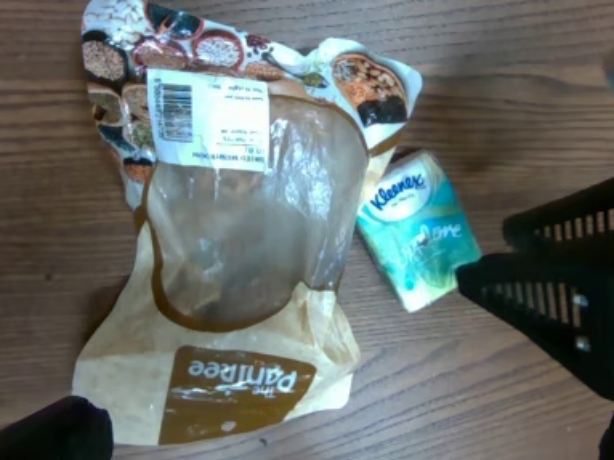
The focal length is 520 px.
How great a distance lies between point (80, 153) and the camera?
268mm

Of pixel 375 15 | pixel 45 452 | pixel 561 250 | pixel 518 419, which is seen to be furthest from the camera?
pixel 518 419

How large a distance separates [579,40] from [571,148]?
2.43 inches

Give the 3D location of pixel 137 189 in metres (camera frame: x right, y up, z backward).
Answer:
(-0.077, 0.018, -0.247)

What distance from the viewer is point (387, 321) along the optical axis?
0.313m

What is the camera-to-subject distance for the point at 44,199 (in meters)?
0.271

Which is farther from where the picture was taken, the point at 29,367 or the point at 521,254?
the point at 29,367

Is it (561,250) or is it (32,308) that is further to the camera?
(32,308)

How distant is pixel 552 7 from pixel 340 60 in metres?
0.138

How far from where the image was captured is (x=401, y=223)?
10.60 inches

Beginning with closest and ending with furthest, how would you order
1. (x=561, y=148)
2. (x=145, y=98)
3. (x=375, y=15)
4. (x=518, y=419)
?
(x=145, y=98) → (x=375, y=15) → (x=561, y=148) → (x=518, y=419)

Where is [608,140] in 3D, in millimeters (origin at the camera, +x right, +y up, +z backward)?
(186, 56, -307)

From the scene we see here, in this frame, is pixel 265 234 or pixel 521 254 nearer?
pixel 521 254

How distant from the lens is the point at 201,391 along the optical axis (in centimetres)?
26.2

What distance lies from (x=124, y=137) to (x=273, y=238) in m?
0.077

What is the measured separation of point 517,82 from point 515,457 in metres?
0.256

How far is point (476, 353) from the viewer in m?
0.328

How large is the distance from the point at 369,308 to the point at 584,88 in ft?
0.600

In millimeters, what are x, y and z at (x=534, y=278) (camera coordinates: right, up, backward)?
(87, -18, -192)

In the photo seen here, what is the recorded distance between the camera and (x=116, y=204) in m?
0.276

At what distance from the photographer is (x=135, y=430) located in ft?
0.888

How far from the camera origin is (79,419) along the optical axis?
95mm

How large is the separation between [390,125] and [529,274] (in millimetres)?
102
